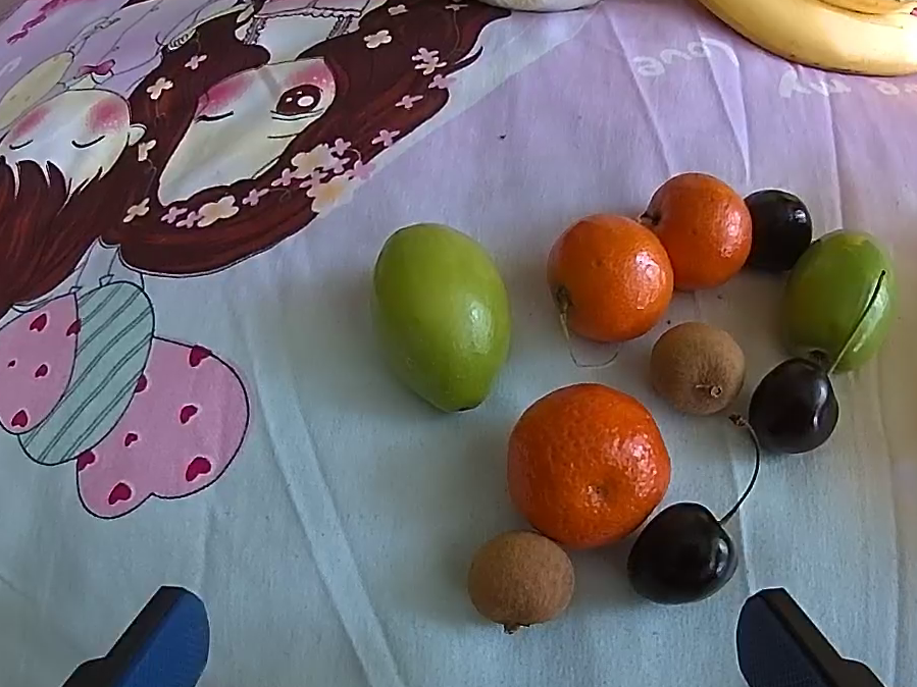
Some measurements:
Given the small brown kiwi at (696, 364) and the small green fruit at (441, 309), the object that is smaller in reality is the small brown kiwi.
The horizontal direction the small brown kiwi must move in the image to reach the small green fruit at (441, 309) is left.
direction to move the cartoon-printed cloth at (84, 369) to reach the small green fruit at (441, 309), left or right: right
